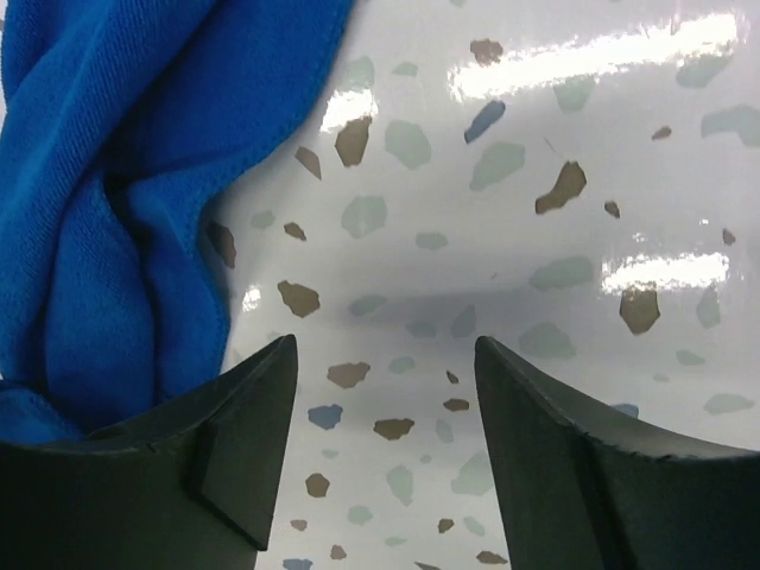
Compute the lateral displacement of the blue towel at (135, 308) from the center of the fingertips. Tell me briefly.
=> Looks like 10.5 centimetres to the left.
Camera-to-blue towel range? Answer in a sentence.
=> The depth is 19.5 centimetres.
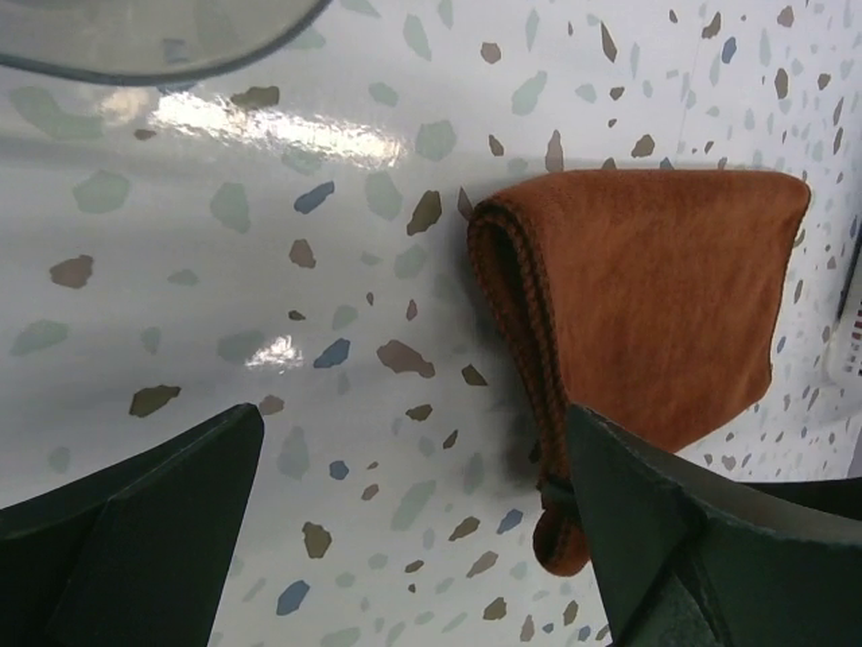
Compute the lateral displacement of the rust towel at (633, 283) from the center of the fingertips. Tell me briefly.
=> Looks like 11.1 centimetres to the right.
Camera-to-rust towel range? Answer in a sentence.
=> The depth is 27.6 centimetres.
